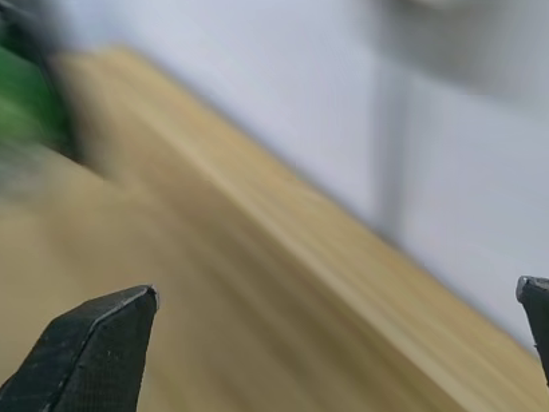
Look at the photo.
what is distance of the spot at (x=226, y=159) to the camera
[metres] approximately 0.440m
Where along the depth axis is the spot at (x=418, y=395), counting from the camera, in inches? approximately 10.2in
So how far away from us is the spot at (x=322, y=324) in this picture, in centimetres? approximately 30.0cm
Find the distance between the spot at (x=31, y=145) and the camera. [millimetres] approximately 150mm
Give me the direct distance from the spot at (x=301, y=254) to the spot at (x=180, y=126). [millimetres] approximately 208mm
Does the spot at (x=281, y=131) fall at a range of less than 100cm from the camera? yes
